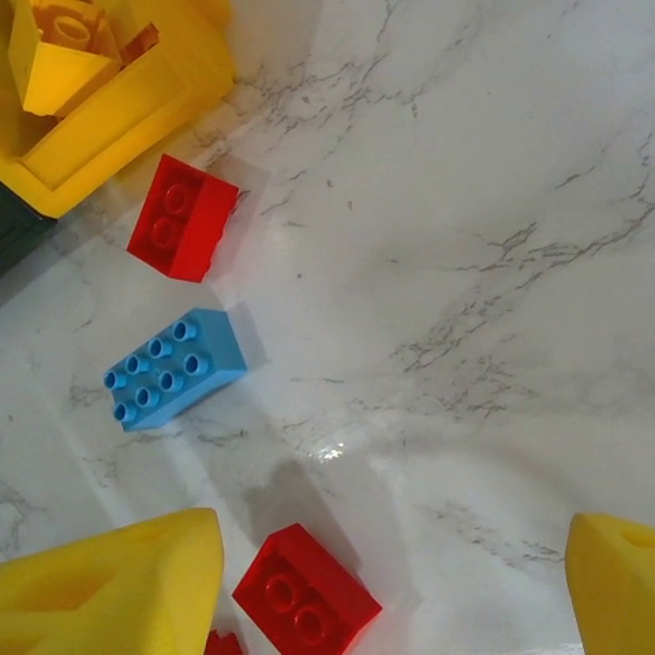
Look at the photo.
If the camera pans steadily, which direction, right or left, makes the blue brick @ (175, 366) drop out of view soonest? right
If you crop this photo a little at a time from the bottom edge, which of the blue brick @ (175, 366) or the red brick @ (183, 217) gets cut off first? the blue brick
